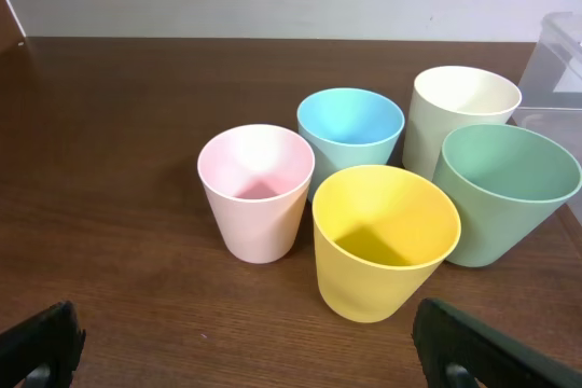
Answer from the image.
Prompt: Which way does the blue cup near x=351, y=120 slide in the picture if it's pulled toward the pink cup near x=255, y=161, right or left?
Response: left

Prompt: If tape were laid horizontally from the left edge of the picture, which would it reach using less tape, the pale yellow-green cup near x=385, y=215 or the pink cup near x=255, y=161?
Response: the pink cup

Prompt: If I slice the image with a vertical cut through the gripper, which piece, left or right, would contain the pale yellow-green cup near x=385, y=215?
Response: right

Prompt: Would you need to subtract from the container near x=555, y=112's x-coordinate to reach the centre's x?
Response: yes

